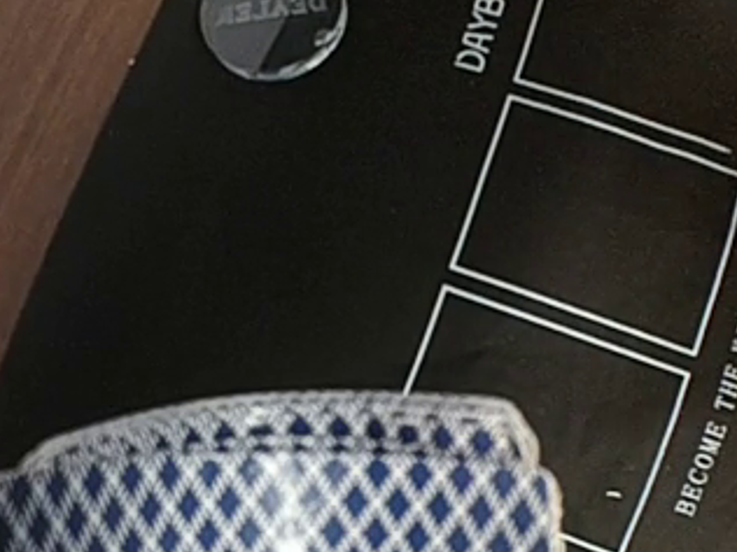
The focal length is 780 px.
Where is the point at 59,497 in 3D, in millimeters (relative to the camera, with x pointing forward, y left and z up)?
(61, 26, -19)

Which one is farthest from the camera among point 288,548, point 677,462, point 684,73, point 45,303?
point 45,303

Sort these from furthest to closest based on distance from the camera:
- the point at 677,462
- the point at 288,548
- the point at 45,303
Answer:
the point at 45,303 > the point at 677,462 > the point at 288,548

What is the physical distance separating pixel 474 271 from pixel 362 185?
0.053 m

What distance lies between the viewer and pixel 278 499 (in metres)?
0.065

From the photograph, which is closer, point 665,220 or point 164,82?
point 665,220

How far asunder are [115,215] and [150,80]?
60 mm

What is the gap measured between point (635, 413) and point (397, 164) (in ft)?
0.415

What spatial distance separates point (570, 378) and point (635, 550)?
67 millimetres

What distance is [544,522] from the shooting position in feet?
0.225

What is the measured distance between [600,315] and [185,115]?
7.11 inches

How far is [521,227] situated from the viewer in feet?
0.929

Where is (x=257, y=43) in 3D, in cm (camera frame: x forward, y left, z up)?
(30.6, 4.4, 9.5)

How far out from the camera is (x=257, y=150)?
0.993 ft

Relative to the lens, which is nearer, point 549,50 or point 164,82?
point 549,50

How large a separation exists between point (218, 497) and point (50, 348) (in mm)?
267

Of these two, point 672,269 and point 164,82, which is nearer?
point 672,269

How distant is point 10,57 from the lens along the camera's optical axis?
0.332 metres

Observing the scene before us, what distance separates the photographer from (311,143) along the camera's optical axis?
30.0cm

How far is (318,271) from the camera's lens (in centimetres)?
29.1

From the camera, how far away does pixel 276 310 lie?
0.291m

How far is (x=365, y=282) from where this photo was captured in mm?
288

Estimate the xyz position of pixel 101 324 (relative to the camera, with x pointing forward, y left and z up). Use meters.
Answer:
(0.301, 0.107, -0.019)
